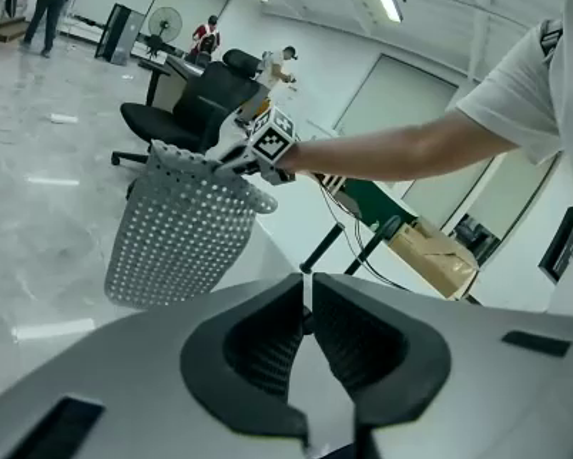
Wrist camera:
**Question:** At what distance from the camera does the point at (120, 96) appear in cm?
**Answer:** About 195 centimetres

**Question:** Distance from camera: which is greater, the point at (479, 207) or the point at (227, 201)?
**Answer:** The point at (479, 207)

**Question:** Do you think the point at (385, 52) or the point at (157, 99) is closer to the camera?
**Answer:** The point at (157, 99)

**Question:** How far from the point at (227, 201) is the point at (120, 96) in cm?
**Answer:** About 280 centimetres

